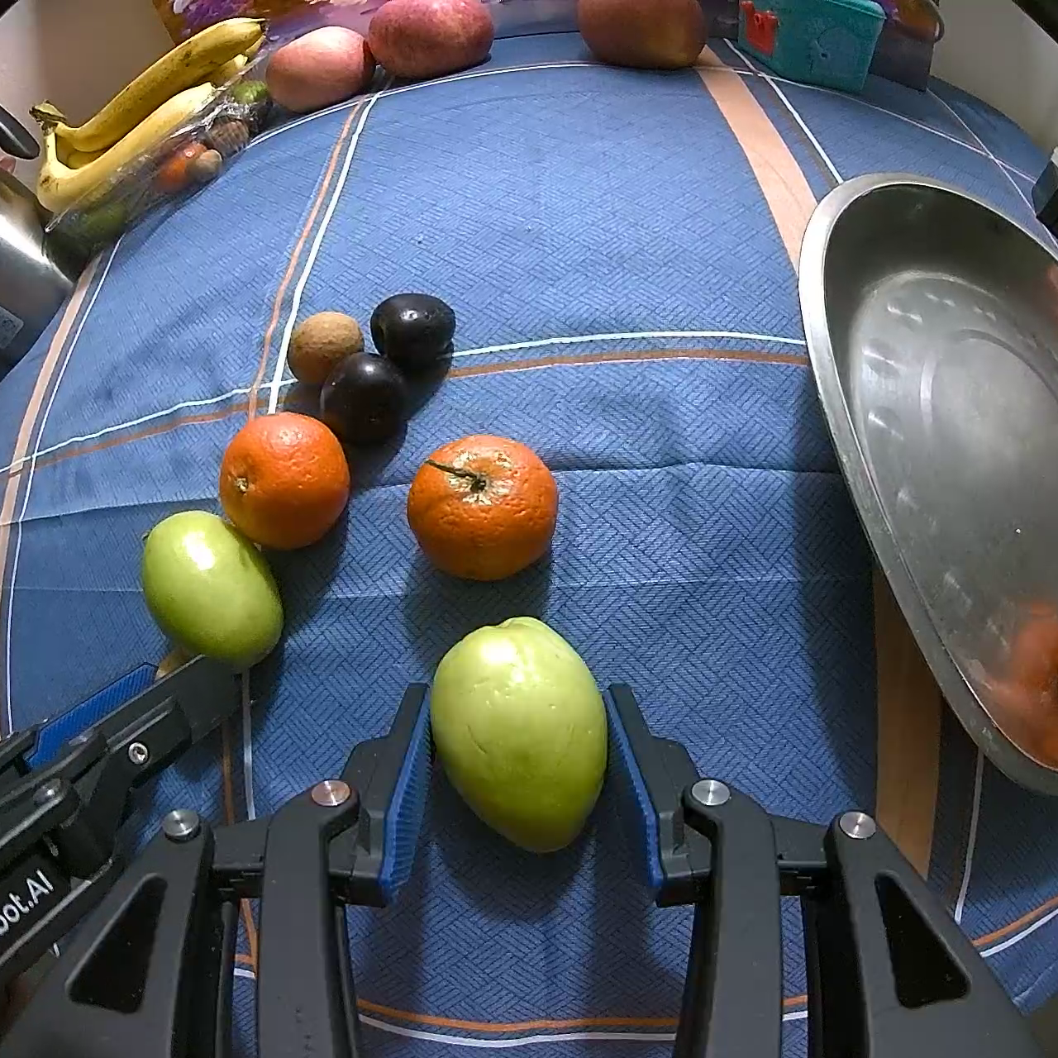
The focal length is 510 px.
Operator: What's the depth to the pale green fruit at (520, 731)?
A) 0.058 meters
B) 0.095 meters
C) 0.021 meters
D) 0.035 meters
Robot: B
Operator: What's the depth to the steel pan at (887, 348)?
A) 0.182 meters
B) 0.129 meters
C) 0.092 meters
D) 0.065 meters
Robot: B
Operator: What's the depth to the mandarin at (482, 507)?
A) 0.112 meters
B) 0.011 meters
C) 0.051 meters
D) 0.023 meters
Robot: A
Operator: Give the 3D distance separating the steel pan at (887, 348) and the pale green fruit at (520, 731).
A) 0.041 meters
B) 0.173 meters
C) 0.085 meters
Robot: B
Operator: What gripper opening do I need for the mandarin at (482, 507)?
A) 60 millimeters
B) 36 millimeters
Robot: B
